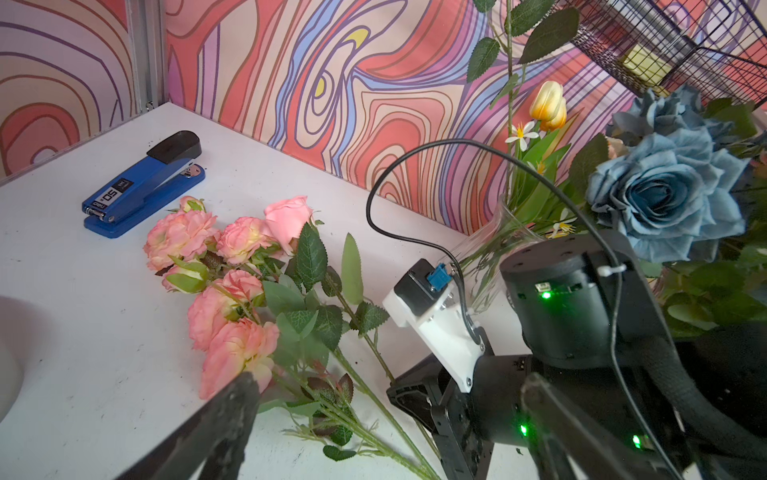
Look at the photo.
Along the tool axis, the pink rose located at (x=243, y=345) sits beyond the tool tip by 9.6 centimetres.
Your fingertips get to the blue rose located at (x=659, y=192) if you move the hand 19.8 centimetres to the right, 2.7 centimetres up and 12.3 centimetres forward.
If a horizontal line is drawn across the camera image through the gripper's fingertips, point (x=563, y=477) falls below it.
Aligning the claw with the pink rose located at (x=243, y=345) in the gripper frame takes 11.6 centimetres to the left and 8.6 centimetres down.
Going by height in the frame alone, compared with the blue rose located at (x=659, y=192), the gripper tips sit lower.
